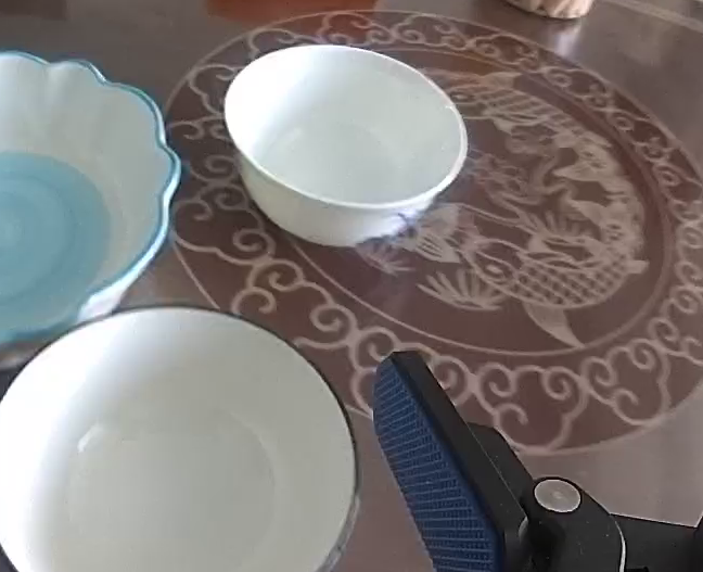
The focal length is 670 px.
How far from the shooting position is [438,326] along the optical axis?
1.023ft

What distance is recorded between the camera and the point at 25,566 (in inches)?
6.42

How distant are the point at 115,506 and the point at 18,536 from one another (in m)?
0.040

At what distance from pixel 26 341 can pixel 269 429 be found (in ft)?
0.295

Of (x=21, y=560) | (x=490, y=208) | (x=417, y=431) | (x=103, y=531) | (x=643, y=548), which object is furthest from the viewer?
(x=490, y=208)

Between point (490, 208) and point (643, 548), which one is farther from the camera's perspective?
point (490, 208)

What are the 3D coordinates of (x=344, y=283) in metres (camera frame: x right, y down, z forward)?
(-0.003, -0.001, 0.316)

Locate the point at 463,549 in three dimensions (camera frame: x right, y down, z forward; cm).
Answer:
(1.8, 3.8, 9.2)

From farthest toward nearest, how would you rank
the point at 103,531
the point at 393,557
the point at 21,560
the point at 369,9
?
the point at 369,9 → the point at 393,557 → the point at 103,531 → the point at 21,560

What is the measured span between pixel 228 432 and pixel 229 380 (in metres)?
0.019

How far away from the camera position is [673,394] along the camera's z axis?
0.313 meters

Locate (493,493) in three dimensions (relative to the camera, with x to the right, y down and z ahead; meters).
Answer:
(0.021, 0.030, 0.092)

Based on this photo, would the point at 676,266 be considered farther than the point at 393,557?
Yes

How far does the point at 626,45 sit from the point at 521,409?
1.205ft

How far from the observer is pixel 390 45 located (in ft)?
1.447

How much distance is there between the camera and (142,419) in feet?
0.728

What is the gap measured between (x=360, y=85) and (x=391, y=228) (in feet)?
0.290

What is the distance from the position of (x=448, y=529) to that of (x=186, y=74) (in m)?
0.353

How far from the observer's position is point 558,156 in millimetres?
403

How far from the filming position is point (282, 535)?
0.206 meters

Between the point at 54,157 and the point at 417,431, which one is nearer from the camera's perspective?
the point at 417,431

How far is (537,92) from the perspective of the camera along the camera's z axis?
1.443ft

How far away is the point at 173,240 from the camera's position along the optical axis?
31.0 cm
